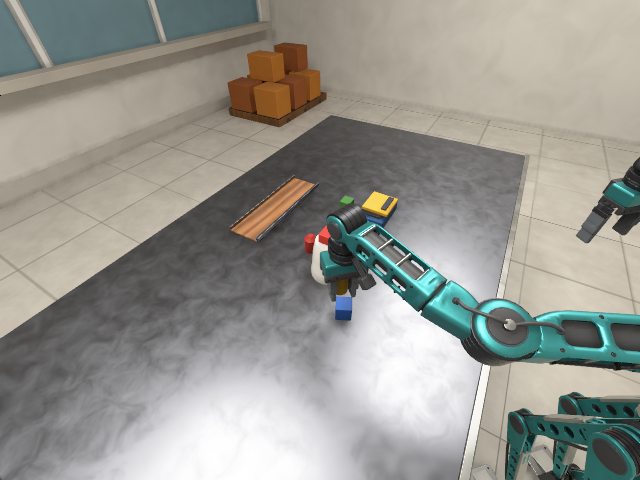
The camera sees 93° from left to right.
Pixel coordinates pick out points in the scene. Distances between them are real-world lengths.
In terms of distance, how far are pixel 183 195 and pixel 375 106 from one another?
9.827ft

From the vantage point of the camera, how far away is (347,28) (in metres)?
4.18

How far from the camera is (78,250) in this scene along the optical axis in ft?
7.35

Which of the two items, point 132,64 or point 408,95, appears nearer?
point 132,64

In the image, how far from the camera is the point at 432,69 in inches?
155.45

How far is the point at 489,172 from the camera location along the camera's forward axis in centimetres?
135.8

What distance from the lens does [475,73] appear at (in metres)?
3.74

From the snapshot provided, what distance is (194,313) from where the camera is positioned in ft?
2.73

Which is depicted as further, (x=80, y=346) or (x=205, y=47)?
(x=205, y=47)

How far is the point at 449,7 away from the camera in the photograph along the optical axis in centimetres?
349.5

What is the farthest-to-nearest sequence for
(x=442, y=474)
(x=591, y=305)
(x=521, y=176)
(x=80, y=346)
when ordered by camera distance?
(x=591, y=305)
(x=521, y=176)
(x=80, y=346)
(x=442, y=474)

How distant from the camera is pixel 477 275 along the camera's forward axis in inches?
36.21

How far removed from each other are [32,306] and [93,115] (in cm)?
212.6

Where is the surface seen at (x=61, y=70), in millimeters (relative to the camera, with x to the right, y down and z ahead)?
(-2196, -1440, 2578)

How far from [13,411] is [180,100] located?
399.0cm

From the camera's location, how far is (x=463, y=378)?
69.5cm

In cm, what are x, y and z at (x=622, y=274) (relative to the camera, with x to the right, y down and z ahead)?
(200.9, 22.9, 201.5)

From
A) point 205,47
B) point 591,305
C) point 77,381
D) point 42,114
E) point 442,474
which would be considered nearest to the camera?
point 442,474

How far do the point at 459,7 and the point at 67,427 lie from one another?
183.02 inches

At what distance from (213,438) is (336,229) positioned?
49.2 cm

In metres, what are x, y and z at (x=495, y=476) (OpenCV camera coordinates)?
(0.706, 0.951, 1.221)

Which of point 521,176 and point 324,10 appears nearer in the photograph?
point 521,176

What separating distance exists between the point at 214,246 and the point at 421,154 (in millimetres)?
1068
